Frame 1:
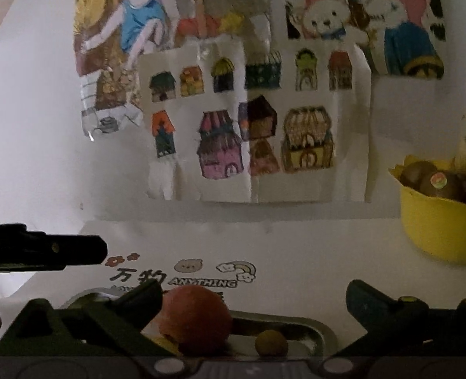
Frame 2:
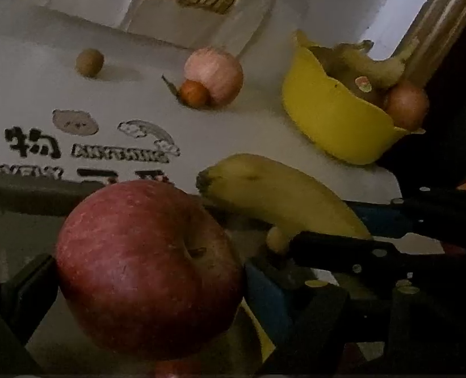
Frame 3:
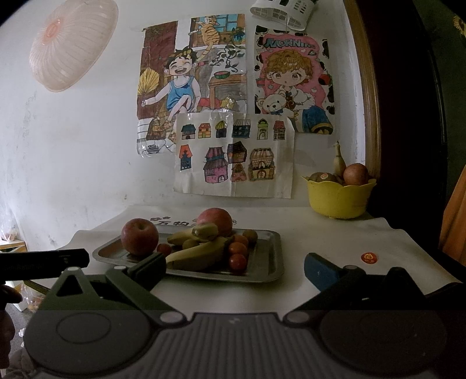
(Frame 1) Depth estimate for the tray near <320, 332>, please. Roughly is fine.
Approximately 8 inches.
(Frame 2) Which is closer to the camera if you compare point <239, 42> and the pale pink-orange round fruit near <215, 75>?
The pale pink-orange round fruit near <215, 75>, it seems.
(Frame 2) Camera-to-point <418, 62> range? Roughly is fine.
Roughly 23 inches from the viewpoint.
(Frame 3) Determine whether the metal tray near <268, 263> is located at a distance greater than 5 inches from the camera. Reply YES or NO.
YES
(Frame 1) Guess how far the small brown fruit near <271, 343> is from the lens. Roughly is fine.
Approximately 8 inches.
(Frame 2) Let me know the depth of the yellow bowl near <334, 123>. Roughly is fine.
It's roughly 20 inches from the lens.
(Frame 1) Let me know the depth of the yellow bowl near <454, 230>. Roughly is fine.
The yellow bowl near <454, 230> sits about 10 inches away.
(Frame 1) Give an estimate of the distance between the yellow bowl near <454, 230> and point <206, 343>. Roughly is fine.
The distance is about 11 inches.
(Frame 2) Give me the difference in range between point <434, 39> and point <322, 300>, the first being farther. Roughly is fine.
Something like 18 inches.
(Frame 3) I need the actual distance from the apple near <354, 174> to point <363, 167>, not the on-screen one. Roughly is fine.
Roughly 1 inch.
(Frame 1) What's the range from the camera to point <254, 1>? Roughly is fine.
Looks like 15 inches.
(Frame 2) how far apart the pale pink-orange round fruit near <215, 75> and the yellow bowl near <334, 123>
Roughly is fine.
It's about 6 inches.
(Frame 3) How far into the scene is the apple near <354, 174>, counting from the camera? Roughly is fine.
The camera is 17 inches from the apple near <354, 174>.
